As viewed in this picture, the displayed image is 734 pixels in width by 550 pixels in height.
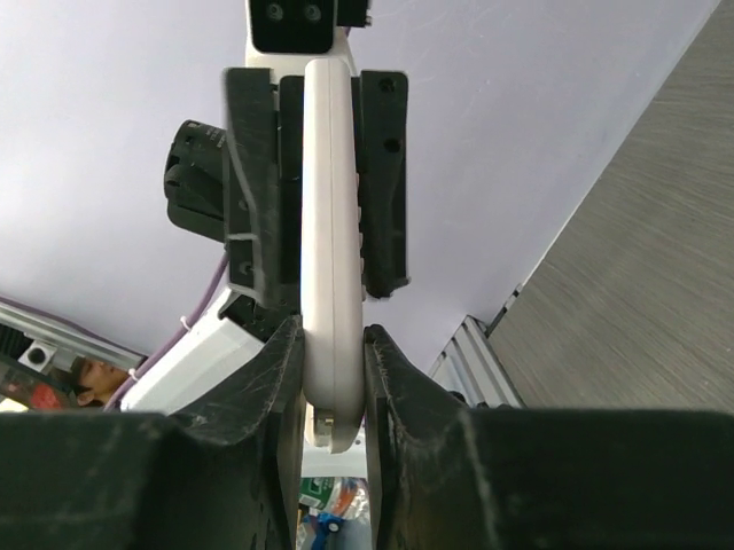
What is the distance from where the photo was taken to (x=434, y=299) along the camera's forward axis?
30.83 inches

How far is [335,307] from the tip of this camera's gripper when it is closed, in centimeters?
1.5

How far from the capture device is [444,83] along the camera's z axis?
2.166ft

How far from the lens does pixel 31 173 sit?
0.661 meters

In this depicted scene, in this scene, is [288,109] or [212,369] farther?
[212,369]

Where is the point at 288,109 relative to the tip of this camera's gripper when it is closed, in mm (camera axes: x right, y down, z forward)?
(-26, -91, 71)

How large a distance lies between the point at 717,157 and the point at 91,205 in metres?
0.750

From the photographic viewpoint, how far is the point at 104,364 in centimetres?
75.5

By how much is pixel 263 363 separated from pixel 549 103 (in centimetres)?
68.4

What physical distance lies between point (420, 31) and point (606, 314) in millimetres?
411

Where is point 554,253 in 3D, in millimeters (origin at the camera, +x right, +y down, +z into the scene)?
(241, -27, 649)

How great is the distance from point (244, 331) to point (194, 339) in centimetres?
5.4

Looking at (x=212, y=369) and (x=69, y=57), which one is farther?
(x=69, y=57)

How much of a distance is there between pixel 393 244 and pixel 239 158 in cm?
7.3

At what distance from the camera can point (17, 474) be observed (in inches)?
1.20

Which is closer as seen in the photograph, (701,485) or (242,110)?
(701,485)

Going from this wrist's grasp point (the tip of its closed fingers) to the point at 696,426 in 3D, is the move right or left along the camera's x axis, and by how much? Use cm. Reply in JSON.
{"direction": "right", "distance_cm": 3.2}

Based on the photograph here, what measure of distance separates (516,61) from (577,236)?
0.803ft

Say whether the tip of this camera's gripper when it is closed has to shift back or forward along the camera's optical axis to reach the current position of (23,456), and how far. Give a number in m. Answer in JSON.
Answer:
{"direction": "back", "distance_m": 0.118}

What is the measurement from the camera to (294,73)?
0.809ft

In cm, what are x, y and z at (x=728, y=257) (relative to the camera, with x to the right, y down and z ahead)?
(29.9, -1.5, 41.9)

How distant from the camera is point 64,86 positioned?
62.3 cm

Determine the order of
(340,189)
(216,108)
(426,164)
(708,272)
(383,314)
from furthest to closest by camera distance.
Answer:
(383,314), (426,164), (216,108), (708,272), (340,189)

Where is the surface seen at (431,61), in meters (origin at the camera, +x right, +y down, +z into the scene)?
(0.084, -0.279, 0.649)

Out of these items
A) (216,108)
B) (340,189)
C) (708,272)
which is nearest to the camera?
(340,189)

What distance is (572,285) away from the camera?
0.586 metres

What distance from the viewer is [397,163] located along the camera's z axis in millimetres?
205
